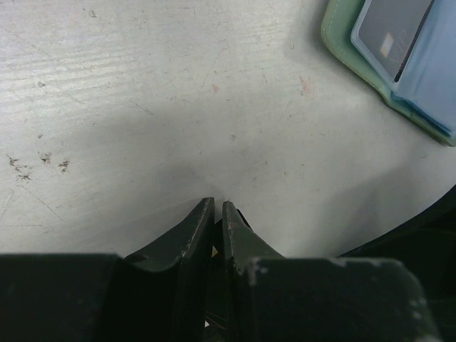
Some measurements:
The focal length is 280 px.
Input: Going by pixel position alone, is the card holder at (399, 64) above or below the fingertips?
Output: above
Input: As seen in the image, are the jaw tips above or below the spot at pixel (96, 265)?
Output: above
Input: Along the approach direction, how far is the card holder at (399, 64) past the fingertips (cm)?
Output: 7.6
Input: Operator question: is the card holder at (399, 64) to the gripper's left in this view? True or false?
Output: false
